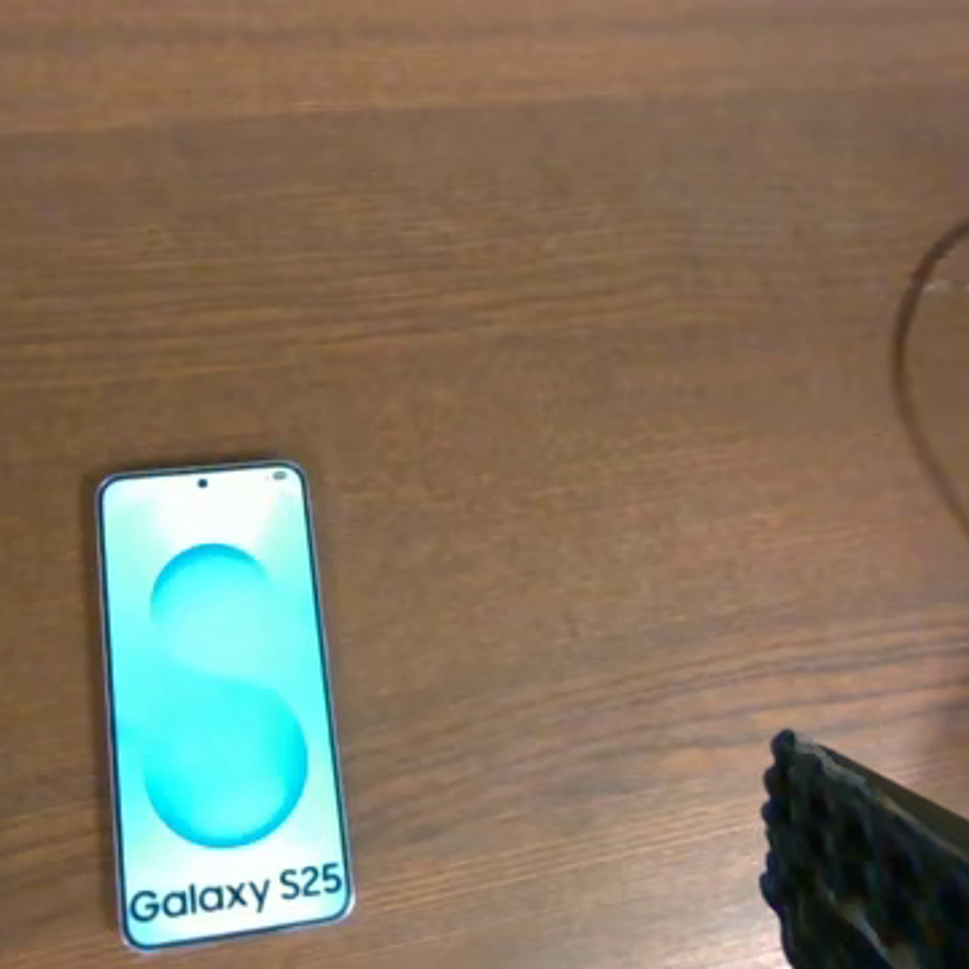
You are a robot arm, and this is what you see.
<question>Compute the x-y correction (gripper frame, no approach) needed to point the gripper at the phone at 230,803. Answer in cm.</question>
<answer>Move 4.1 centimeters to the left and 13.3 centimeters down.</answer>
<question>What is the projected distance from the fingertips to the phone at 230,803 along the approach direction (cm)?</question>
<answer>About 12.7 centimeters.</answer>
